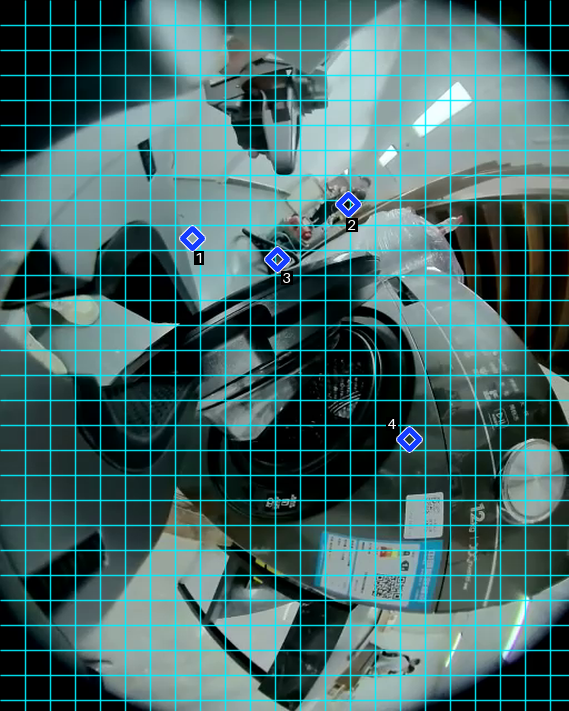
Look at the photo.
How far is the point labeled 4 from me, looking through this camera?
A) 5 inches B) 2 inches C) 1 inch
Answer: A
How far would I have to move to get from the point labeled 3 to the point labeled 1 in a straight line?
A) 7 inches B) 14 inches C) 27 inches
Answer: C
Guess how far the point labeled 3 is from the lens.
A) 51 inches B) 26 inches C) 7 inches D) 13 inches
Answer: A
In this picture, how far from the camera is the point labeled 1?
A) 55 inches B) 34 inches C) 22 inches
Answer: B
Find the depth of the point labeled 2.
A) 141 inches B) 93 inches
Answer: B
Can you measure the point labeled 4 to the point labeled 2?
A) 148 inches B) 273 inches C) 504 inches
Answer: A
